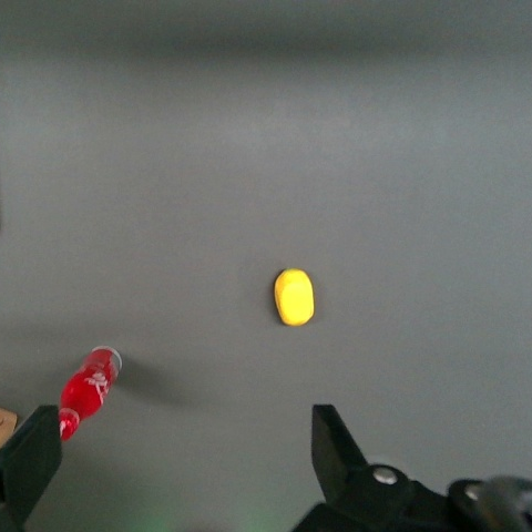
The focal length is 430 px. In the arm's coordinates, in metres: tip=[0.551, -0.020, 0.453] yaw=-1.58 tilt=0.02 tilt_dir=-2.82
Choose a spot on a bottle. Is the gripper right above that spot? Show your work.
Bottle: at (85, 390)
Spot straight below the gripper: (200, 255)
Error right in the picture ≈ -0.141 m
Error up in the picture ≈ -0.148 m
Picture right, in the arm's axes = (cos(yaw), sin(yaw)) = (cos(-1.58), sin(-1.58)) = (-0.009, -1.000)
Picture up, in the arm's axes = (-sin(yaw), cos(yaw)) = (1.000, -0.009)
Move = error right × picture right + error up × picture up = -0.141 × (-0.009, -1.000) + (-0.148) × (1.000, -0.009) = (-0.147, 0.142) m
Target = tip + move = (0.551, -0.020) + (-0.147, 0.142) = (0.404, 0.122) m
Distance to move = √((-0.147)² + 0.142²) = 0.204 m
Lined up (within 0.02 m)? 0.204 ≥ 0.02, so no
